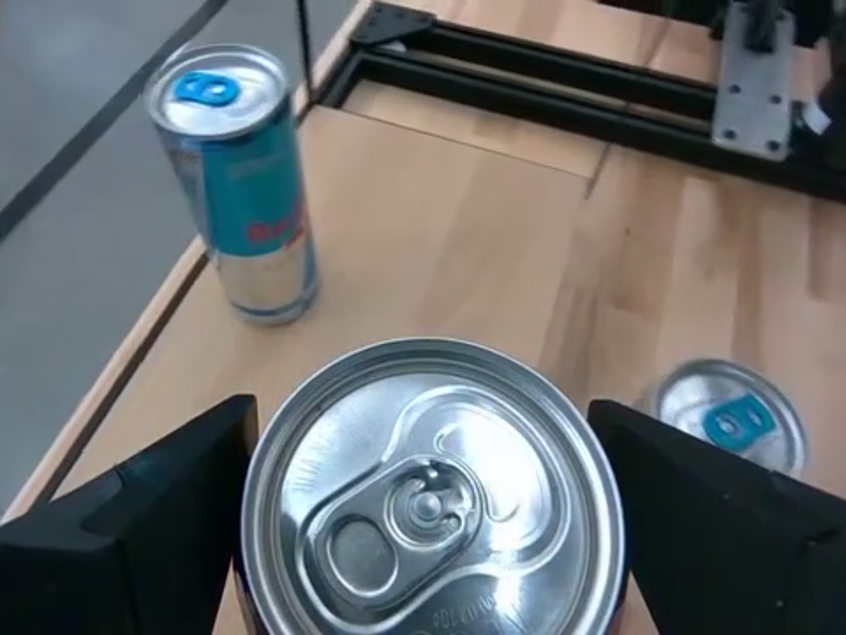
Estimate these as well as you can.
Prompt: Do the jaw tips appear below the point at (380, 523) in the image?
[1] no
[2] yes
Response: [1] no

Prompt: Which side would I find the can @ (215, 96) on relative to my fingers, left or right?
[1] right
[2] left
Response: [2] left

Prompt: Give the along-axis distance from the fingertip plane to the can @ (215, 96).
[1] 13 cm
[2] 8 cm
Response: [1] 13 cm

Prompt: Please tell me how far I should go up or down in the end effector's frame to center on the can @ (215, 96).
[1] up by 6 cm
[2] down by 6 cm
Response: [1] up by 6 cm

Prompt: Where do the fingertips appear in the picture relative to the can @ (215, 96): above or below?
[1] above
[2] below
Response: [2] below

